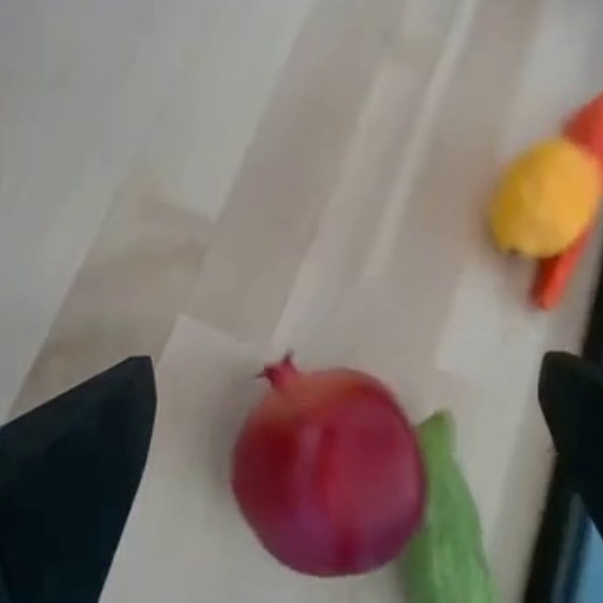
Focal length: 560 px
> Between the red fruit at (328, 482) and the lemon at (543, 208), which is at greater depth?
Between the lemon at (543, 208) and the red fruit at (328, 482), the one that lies farther from the camera is the lemon.
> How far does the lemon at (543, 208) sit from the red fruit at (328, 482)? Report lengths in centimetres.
The Euclidean distance from the red fruit at (328, 482) to the lemon at (543, 208) measures 19.7 centimetres.
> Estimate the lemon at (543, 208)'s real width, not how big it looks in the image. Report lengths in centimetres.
The true width of the lemon at (543, 208) is 5.3 centimetres.
